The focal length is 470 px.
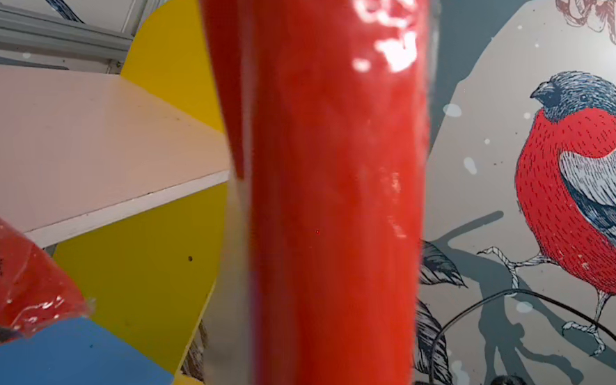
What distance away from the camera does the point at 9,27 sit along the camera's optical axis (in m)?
0.527

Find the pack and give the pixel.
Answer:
[323,147]

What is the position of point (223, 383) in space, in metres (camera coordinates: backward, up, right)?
(-0.095, -0.033, -0.016)

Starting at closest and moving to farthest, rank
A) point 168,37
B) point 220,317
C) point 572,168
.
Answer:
point 220,317
point 168,37
point 572,168

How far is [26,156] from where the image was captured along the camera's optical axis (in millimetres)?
283

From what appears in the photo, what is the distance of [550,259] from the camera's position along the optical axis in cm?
65.4

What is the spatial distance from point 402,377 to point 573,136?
2.165 ft

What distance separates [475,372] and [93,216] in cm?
61.5

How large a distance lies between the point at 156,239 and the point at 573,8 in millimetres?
593

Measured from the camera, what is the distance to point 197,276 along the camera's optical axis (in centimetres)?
55.5

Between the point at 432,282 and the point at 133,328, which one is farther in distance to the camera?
the point at 432,282

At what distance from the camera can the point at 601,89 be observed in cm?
59.4

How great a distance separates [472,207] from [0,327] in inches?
24.02

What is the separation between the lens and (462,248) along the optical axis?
0.682 m

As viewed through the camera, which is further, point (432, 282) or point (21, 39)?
point (432, 282)

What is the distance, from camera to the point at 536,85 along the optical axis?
61.3 cm

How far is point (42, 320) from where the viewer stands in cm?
16.7

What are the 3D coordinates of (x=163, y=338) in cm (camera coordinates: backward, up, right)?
(-58.1, -15.4, -16.7)
